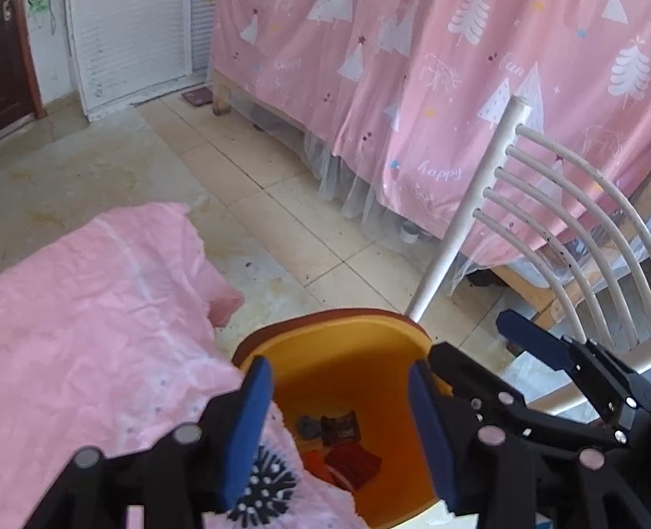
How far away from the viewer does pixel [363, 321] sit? ~37.3 centimeters
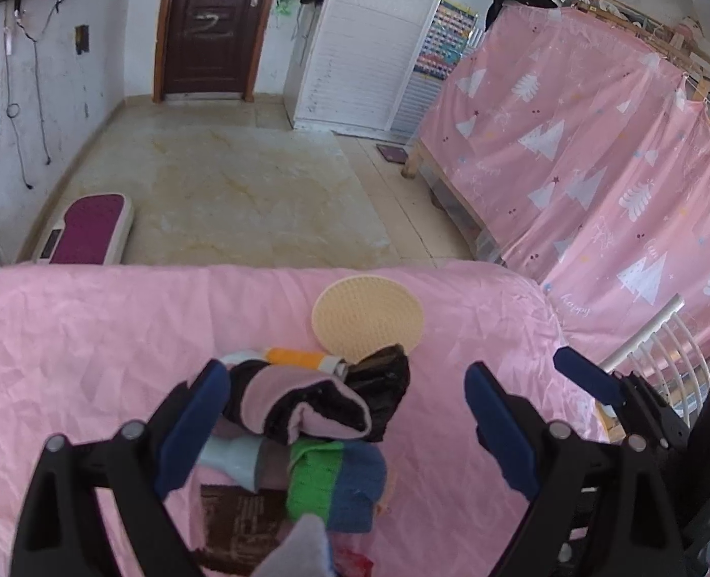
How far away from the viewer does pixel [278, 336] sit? ~20.3 centimeters
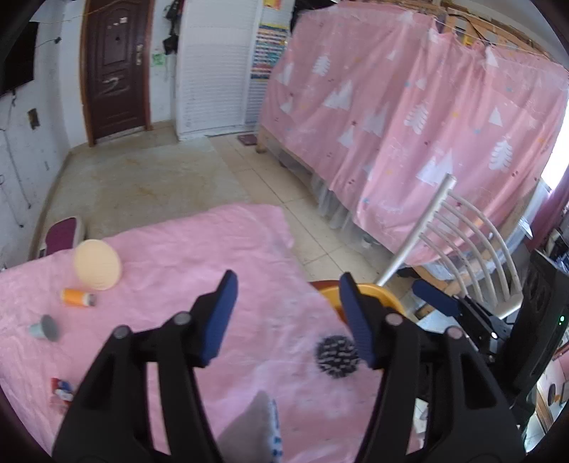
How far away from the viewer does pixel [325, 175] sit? ~138.8 centimeters
